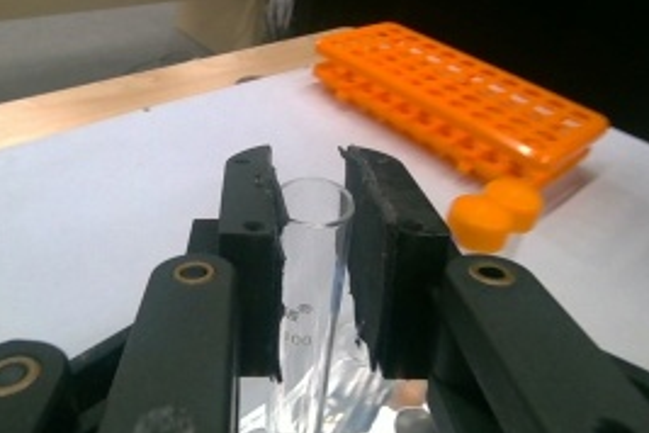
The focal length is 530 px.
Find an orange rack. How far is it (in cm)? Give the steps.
Position in the image: (489, 120)
Edges: (317, 47), (574, 162)
Apparent size = √((574 − 317)² + (162 − 47)²) = 282 px
Actual size ≈ 24.1 cm
Depth = focal length × actual size ÷ apparent size = 530 × 24.1 ÷ 282 = 45.3 cm
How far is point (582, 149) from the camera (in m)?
0.418
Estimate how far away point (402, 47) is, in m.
0.523
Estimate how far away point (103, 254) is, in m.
0.320
